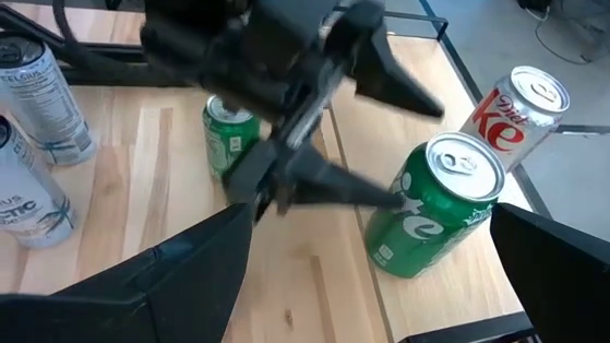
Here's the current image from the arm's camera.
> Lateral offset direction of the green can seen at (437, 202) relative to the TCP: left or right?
right
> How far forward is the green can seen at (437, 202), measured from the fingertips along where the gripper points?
9.5 centimeters
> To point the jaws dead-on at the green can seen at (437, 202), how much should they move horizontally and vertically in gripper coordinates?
right 4.3 centimeters, down 4.3 centimeters
